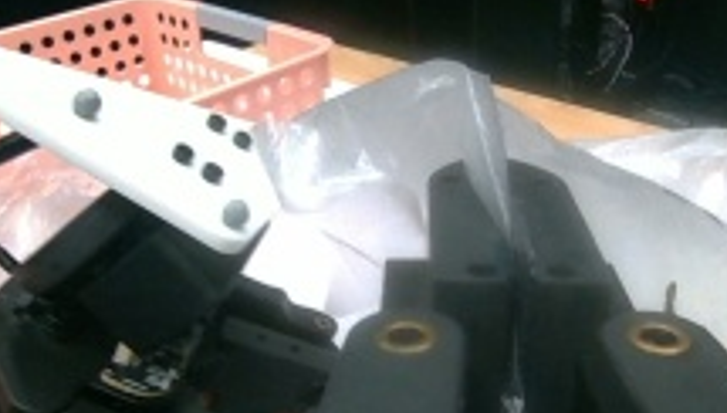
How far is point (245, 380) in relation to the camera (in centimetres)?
21.0

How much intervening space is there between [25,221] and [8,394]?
0.602 feet

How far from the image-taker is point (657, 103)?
1850 millimetres

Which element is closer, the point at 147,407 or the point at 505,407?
the point at 505,407

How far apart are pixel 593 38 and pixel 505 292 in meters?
1.960

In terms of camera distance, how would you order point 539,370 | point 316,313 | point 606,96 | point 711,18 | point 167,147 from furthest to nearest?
point 606,96 > point 711,18 > point 316,313 > point 167,147 > point 539,370

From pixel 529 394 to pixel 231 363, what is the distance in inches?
5.50

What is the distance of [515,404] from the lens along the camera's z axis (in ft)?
0.264

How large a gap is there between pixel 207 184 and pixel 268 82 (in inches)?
10.06

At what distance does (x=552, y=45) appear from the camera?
73.82 inches

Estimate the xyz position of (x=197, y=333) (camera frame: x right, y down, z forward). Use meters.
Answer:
(-0.042, 0.033, 0.194)

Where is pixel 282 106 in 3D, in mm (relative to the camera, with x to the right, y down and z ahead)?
(-44, -56, 417)

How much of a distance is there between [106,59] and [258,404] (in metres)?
0.400

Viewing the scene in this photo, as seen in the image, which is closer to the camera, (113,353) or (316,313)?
(113,353)

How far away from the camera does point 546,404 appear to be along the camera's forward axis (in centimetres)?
7.9

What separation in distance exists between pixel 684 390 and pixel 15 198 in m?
0.314

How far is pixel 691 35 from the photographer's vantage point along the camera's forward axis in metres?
1.736

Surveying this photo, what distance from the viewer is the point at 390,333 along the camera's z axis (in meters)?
0.072

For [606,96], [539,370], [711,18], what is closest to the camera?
[539,370]

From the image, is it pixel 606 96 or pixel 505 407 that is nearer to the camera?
pixel 505 407

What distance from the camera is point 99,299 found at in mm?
161

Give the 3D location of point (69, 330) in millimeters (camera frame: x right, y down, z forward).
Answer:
(-64, 27, 167)

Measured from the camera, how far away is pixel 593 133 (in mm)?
491
